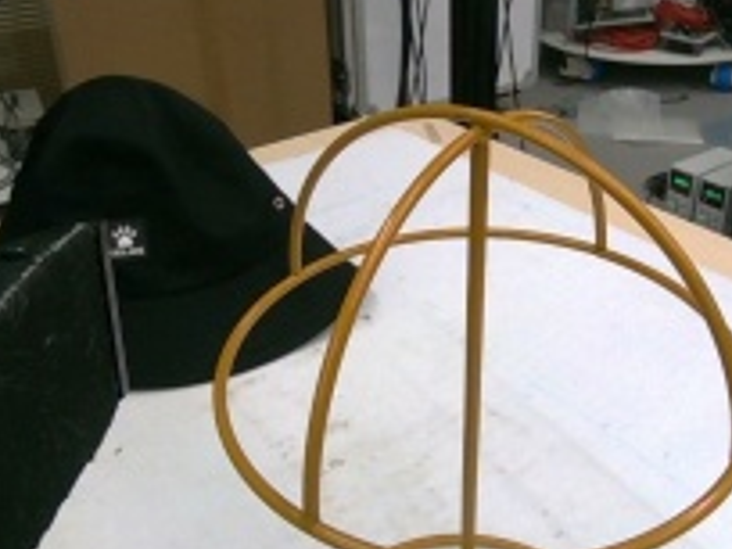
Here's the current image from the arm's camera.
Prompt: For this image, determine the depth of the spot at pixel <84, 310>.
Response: Around 8.6 cm.

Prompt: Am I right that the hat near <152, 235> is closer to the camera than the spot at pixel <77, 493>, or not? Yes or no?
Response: No.

